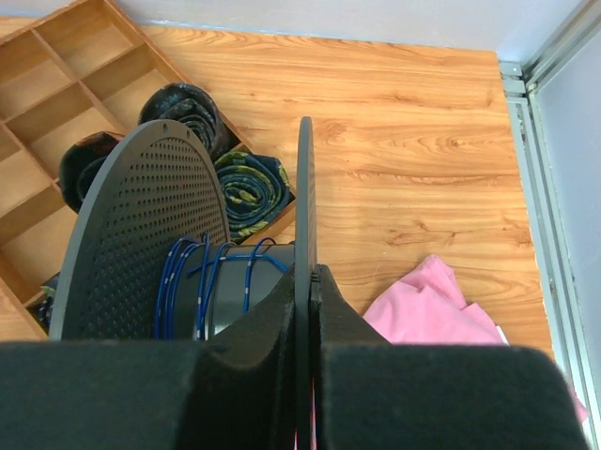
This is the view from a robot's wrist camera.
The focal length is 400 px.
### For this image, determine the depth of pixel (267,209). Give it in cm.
About 40.5cm

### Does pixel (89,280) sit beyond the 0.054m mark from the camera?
Yes

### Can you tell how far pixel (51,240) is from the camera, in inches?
About 16.9in

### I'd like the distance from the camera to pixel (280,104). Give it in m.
About 0.502m

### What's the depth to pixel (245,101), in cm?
About 50.0cm

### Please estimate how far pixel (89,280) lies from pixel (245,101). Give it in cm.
About 41.5cm

